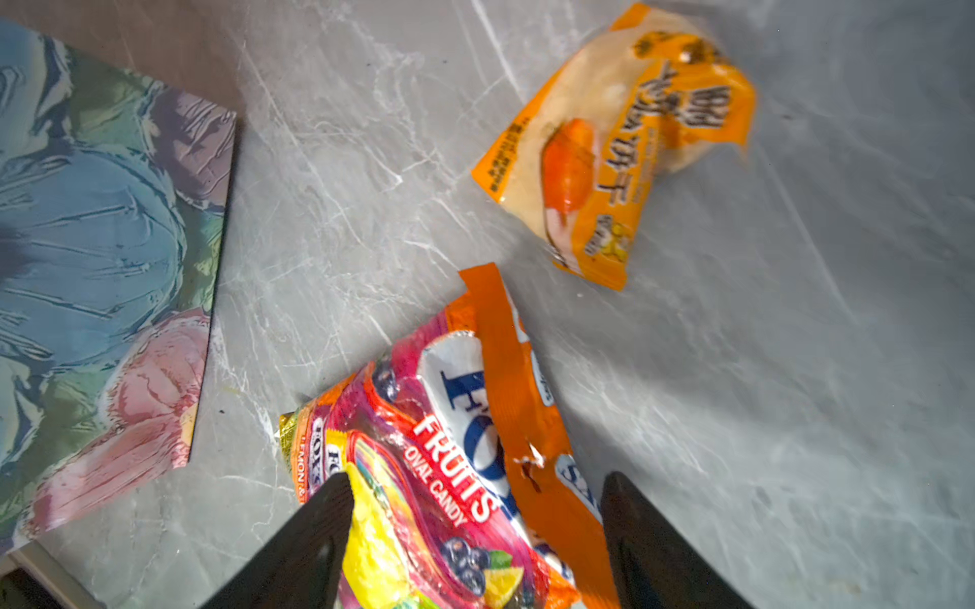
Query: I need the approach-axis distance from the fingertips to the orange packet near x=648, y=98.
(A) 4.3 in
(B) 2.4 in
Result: B
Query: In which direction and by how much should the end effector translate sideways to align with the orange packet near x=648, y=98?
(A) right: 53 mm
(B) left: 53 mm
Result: A
